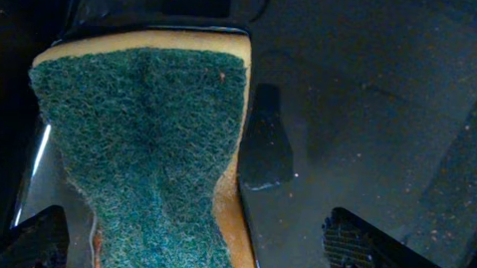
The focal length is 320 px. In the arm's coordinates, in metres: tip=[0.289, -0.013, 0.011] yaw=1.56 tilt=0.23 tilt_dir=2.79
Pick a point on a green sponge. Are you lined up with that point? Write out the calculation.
Green sponge: pixel (144, 159)
Where the gripper would land: (193, 224)
Offset right in the picture ≈ -0.013 m
Offset up in the picture ≈ 0.023 m
Picture right, in the arm's axes = (cos(yaw), sin(yaw)) = (cos(1.56), sin(1.56)) = (0.011, 1.000)
Picture up, in the arm's axes = (-sin(yaw), cos(yaw)) = (-1.000, 0.011)
Move = offset right × picture right + offset up × picture up = -0.013 × (0.011, 1.000) + 0.023 × (-1.000, 0.011) = (-0.023, -0.013) m
New position = tip + move = (0.289, -0.013) + (-0.023, -0.013) = (0.266, -0.026) m
Length of the move = √((-0.023)² + (-0.013)²) = 0.026 m
Lined up (within 0.02 m)? 0.026 ≥ 0.02, so no
